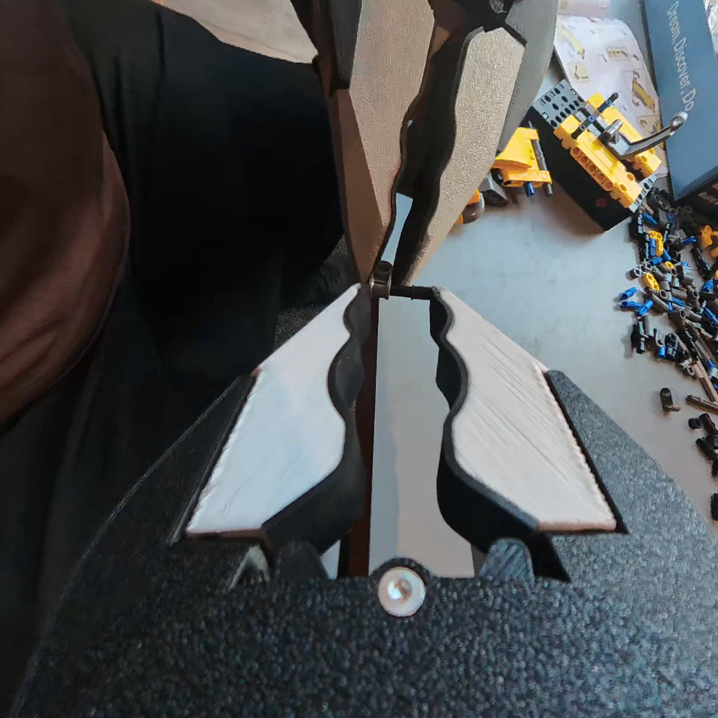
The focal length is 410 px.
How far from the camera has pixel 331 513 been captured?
0.07 meters

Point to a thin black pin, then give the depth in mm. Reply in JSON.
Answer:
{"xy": [413, 292], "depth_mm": 150}

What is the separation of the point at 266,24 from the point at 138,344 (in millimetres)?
1265

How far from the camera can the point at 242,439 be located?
3.23 inches

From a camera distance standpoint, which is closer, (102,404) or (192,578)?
(192,578)

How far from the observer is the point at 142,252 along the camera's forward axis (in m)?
0.31

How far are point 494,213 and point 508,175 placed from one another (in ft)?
0.08

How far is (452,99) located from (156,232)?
25.6 centimetres

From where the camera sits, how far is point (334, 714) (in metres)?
0.04

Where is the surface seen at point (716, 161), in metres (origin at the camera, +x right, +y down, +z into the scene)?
(0.285, -0.158, 0.282)

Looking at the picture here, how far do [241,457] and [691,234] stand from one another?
39.9cm

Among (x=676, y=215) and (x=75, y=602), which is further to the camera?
(x=676, y=215)

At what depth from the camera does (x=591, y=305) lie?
10.01 inches

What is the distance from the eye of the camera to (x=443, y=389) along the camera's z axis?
111 millimetres

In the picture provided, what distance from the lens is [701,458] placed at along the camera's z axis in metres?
0.25

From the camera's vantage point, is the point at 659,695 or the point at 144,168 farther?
the point at 144,168

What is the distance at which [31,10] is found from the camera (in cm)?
17.5

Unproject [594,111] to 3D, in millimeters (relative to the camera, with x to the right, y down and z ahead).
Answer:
(172, -181, 265)
